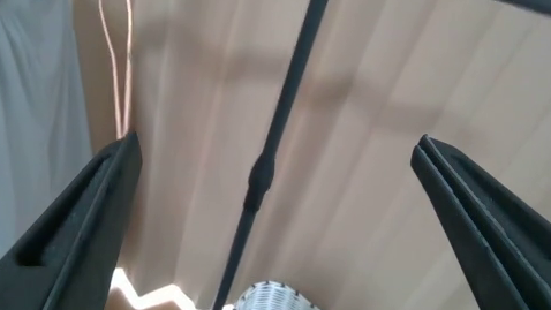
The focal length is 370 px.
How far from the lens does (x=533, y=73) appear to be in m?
0.707

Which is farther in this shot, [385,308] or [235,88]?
[385,308]

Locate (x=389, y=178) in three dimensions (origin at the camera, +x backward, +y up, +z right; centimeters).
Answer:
(-87.2, -5.3, 25.8)

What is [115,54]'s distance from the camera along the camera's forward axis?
70.0cm

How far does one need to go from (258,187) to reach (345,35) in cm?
33.5

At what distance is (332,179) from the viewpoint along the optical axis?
0.883 meters

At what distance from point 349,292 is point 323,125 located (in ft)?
1.797

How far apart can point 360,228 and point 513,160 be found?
0.365m

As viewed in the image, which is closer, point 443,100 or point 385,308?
point 443,100

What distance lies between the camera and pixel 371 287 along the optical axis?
3.465 ft

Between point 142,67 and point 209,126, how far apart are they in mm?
178

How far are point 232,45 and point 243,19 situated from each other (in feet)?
0.175

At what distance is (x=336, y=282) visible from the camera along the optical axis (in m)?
1.068

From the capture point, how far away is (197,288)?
1133 mm

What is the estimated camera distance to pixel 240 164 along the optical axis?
0.855 m

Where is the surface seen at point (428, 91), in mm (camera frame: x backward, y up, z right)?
(-759, 124, 300)

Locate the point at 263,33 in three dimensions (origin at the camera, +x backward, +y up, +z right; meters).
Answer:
(-0.678, 0.217, -0.022)

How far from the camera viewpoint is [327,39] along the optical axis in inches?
27.39

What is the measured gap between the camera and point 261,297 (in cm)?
77.6

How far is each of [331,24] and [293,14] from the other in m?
0.073
